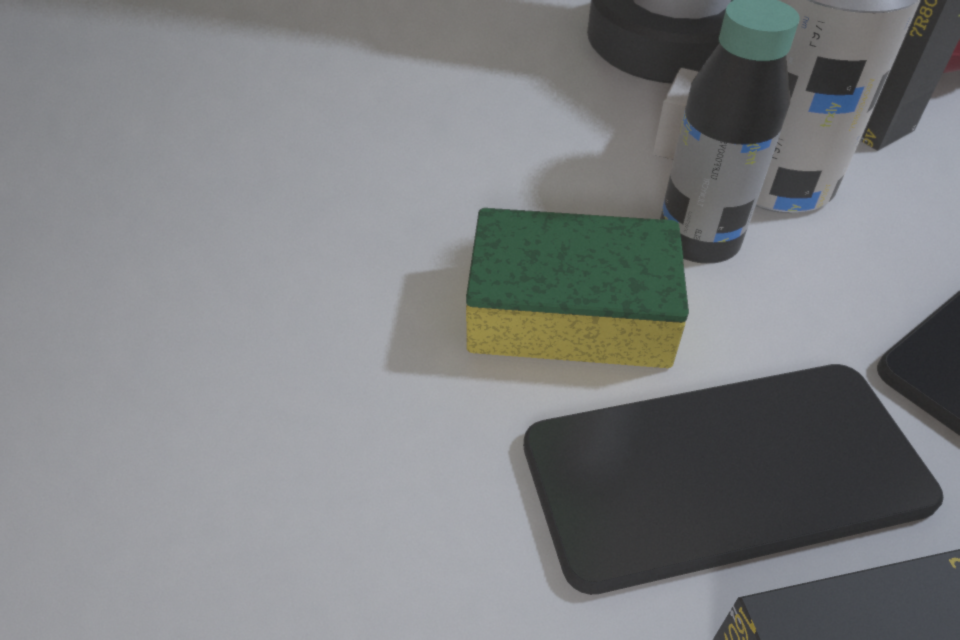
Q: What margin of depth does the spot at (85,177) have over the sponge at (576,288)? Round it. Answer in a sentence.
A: Measured from the camera, the spot at (85,177) sits behind the sponge at (576,288) by 0.11 m.
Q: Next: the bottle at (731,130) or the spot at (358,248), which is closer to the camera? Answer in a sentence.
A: Measured from the camera, the closer of the bottle at (731,130) and the spot at (358,248) is the bottle at (731,130).
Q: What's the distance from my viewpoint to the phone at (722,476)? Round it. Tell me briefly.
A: The phone at (722,476) sits 0.32 m from the camera.
